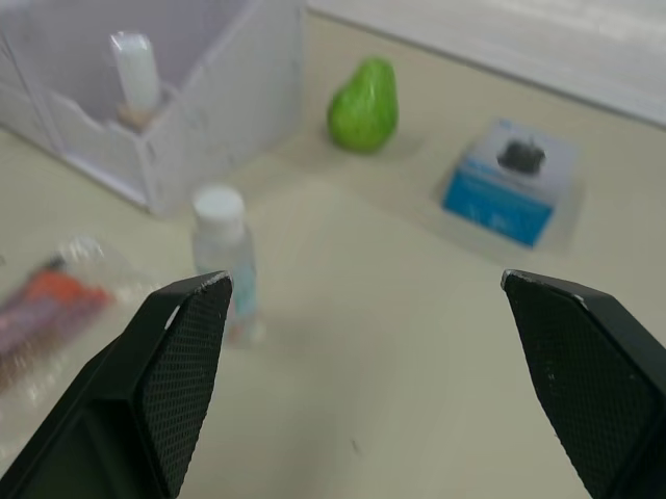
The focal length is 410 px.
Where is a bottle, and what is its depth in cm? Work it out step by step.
Location: (223, 246)
Edge pixels: (197, 269), (254, 262)
Apparent span = sqrt((254 - 197)**2 + (269 - 262)**2) = 57 px
Real span ~ 2.8 cm
Distance from the camera = focal length * real span / apparent span = 410 * 2.8 / 57 = 20.1 cm
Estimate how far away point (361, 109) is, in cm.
37.4
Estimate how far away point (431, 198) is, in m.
0.377
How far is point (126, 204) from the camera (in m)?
0.322
